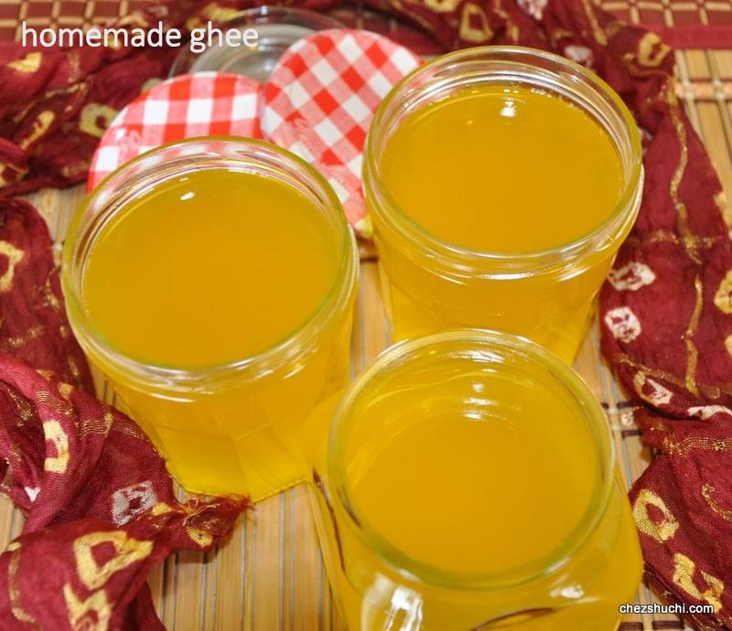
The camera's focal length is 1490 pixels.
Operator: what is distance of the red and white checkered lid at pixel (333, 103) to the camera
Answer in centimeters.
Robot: about 51.9 cm
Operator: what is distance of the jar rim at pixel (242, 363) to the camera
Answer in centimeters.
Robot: about 40.5 cm
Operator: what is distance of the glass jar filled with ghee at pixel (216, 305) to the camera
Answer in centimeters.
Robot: about 43.2 cm
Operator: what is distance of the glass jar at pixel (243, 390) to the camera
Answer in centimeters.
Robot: about 41.2 cm
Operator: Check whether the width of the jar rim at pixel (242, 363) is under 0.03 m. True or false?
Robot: false
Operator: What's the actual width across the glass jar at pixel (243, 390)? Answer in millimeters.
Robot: about 76 mm
